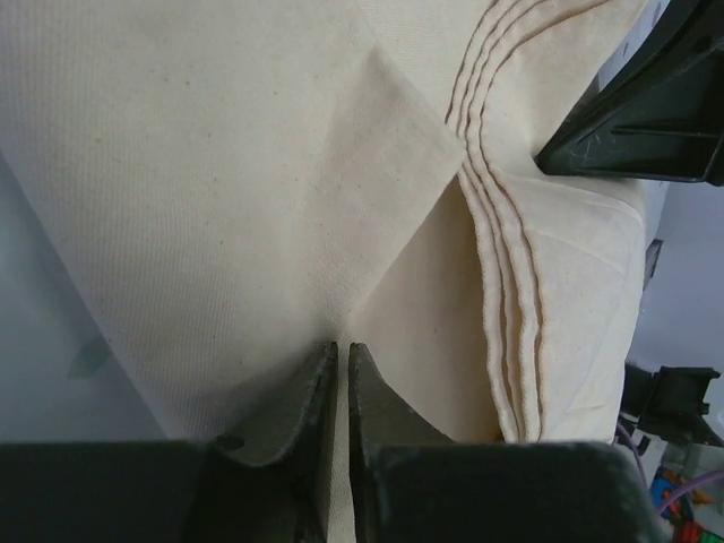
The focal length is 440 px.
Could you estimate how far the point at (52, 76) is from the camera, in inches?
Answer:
3.1 in, roughly.
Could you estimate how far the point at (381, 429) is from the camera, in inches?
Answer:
3.1 in, roughly.
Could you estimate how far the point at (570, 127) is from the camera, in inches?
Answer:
8.8 in, roughly.
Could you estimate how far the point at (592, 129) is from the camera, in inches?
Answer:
8.5 in, roughly.
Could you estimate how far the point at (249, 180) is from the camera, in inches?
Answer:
4.6 in, roughly.
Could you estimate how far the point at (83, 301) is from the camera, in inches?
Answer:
3.7 in, roughly.
